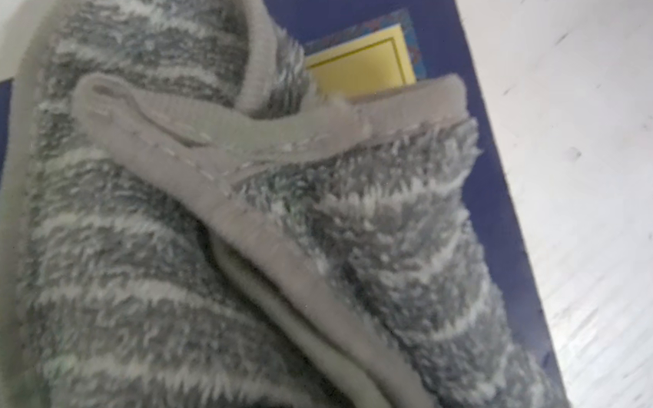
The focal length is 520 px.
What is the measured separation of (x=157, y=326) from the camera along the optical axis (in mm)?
78

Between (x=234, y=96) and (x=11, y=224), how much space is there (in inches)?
1.86

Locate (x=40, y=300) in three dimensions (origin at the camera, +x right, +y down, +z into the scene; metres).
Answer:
(-0.049, 0.015, 0.084)

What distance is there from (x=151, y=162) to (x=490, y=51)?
0.085 metres

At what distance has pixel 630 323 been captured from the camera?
139mm

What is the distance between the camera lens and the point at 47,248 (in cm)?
8.4

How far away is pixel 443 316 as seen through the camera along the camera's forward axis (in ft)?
0.279

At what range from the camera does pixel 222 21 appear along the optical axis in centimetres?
9.8

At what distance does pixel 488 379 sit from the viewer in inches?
3.51

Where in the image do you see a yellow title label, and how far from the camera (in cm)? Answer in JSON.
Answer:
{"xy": [367, 63], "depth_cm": 11.5}

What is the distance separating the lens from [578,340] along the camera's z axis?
0.136m

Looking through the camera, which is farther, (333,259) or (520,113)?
(520,113)

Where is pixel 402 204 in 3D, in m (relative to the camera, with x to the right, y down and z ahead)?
(0.011, 0.000, 0.082)

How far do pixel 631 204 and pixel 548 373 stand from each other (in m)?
0.044

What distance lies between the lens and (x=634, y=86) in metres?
0.134

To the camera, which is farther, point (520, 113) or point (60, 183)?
point (520, 113)

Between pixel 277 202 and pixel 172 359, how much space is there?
0.028 m
